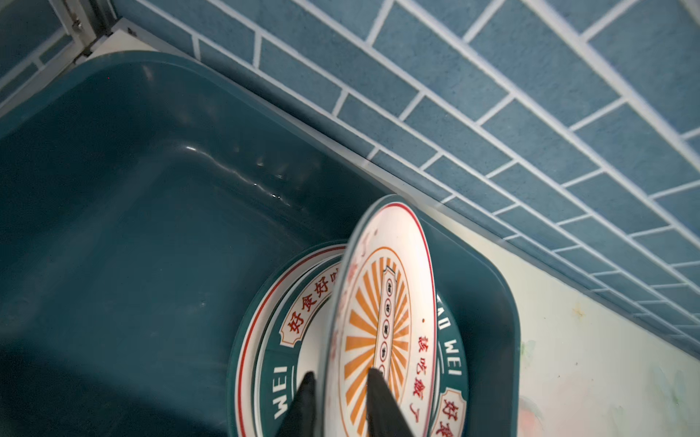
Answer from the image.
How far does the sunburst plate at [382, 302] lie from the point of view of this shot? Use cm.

About 14.5 cm

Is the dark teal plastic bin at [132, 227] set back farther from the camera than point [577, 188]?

No

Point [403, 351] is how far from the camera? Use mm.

About 168 mm

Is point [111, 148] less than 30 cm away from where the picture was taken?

Yes

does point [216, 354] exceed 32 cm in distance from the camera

No

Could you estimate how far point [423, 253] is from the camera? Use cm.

About 18.6 cm

